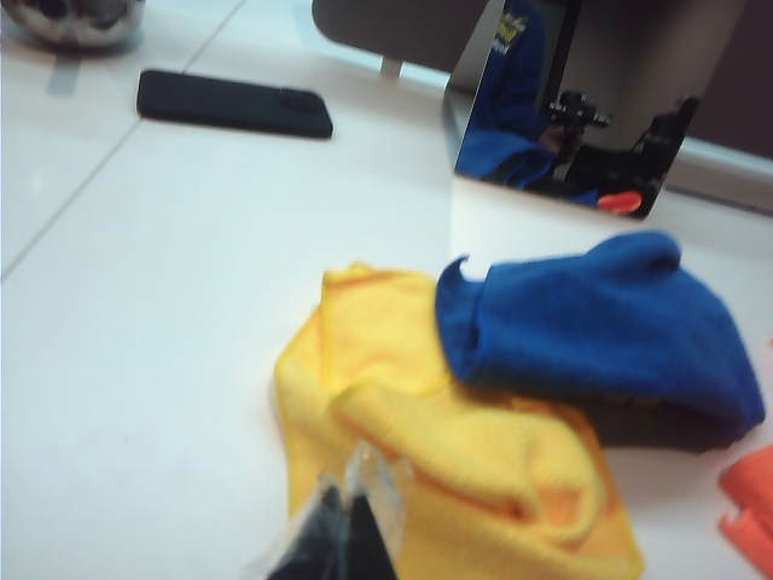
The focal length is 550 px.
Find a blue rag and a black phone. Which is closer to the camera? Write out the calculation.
Blue rag: at (610, 329), depth ≈ 28.6 cm
Black phone: at (167, 96), depth ≈ 46.3 cm
Comparison: 28.6 < 46.3
Answer: blue rag
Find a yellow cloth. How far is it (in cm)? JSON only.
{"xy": [513, 498], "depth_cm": 20.8}
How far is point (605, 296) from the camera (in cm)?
29.5
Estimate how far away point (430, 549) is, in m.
0.213
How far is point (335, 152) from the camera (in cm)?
48.7
